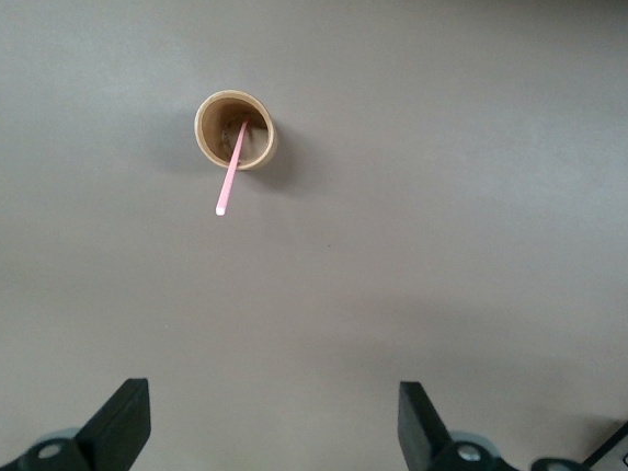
Determine whether the spot at pixel (x=448, y=305) is positioned at a distance of less than 30 centimetres from the camera.
Answer: No.
How far does the spot at pixel (x=48, y=195) lie from the point of view of this shot in centimeters?
Answer: Approx. 56.5 centimetres.
What's the spatial distance between the spot at pixel (x=77, y=148) and the spot at pixel (x=398, y=333) in centimeters?
Answer: Approx. 51.0 centimetres.
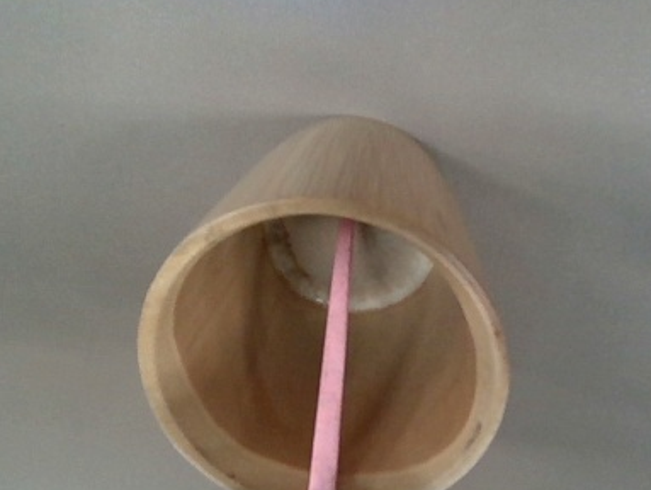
Determine whether the spot at pixel (x=645, y=455) is positioned at a distance of less than 38 centimetres from the camera.
Answer: Yes.
How far does the spot at pixel (x=313, y=330) lie from the point of view of this shot in centimeters?
Answer: Approx. 23.1 centimetres.
What's the spatial distance between the spot at pixel (x=393, y=434) and the spot at pixel (x=645, y=455) in centimeters?
Answer: Approx. 17.7 centimetres.
